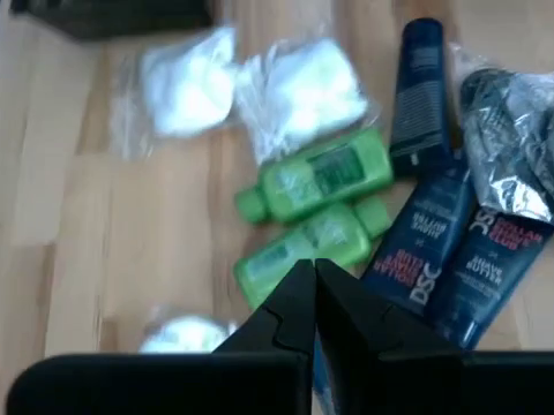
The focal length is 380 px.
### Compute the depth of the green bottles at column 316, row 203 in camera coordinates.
approx. 9.2 inches

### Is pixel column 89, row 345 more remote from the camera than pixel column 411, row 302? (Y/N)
Y

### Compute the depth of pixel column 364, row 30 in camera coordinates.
approx. 10.9 inches

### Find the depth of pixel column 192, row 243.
approx. 10.4 inches

